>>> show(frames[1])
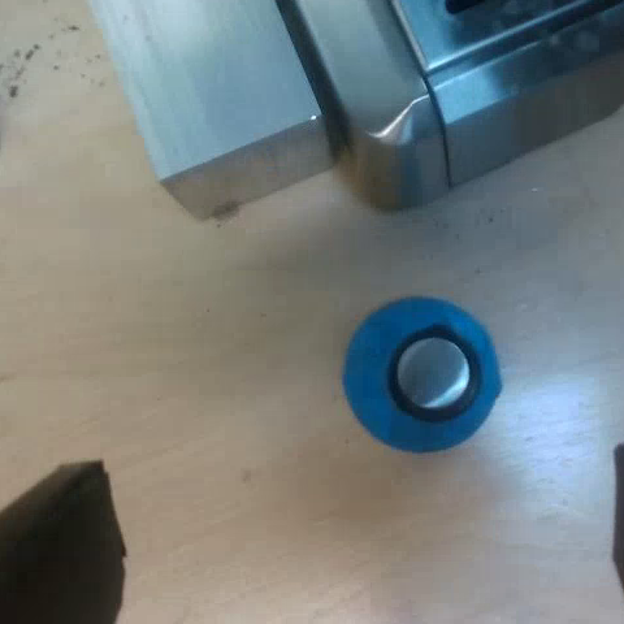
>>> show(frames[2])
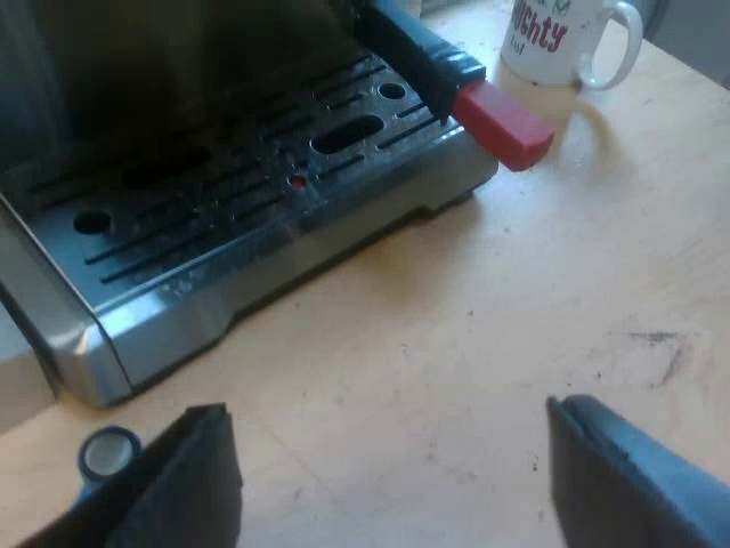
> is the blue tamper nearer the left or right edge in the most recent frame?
left
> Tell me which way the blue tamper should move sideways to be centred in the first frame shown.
left
